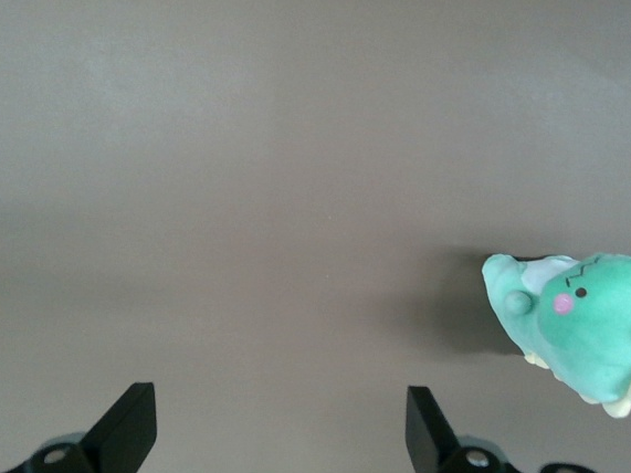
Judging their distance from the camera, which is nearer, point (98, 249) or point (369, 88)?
point (369, 88)

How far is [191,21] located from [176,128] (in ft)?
0.37

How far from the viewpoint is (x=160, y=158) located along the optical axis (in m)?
0.47

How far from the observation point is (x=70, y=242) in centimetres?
49.4

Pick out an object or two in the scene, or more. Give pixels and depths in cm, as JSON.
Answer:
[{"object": "plush", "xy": [587, 327], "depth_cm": 33.6}]

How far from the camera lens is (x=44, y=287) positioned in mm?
506

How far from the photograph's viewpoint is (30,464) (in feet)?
0.34

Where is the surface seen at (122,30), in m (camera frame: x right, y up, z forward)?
(-0.204, 0.217, 0.448)

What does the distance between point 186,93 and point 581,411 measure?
608 millimetres

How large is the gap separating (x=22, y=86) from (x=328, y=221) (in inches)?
14.35

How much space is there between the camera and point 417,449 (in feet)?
0.42

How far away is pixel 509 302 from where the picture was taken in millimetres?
433

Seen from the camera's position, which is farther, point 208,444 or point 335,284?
point 208,444

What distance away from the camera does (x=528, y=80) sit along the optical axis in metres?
0.45

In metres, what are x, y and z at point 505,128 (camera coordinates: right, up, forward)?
(0.206, 0.117, 0.464)

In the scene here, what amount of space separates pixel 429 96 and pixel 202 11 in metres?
0.25

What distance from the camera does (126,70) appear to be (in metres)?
0.46

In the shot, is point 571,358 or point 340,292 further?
point 340,292
